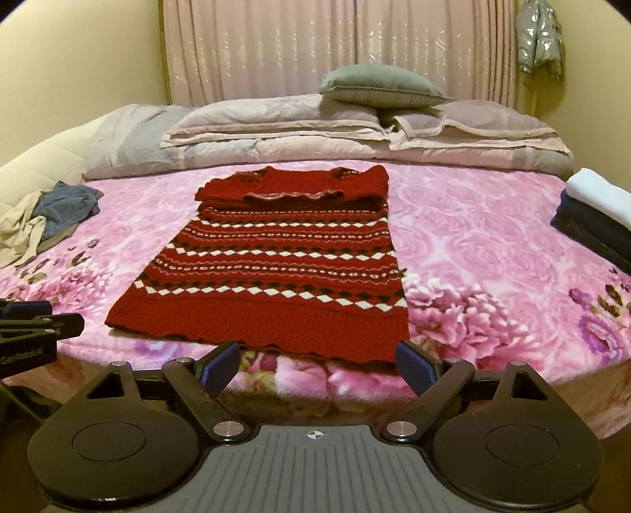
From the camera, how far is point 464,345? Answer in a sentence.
Its depth is about 34.9 cm.

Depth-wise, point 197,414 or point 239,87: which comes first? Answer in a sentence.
The closer one is point 197,414.

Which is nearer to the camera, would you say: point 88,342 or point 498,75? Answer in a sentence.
That would be point 88,342.

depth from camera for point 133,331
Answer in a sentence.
Point 133,331 sits about 34.0 cm away.

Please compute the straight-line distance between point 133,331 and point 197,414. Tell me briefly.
About 35.7 cm, straight-line.

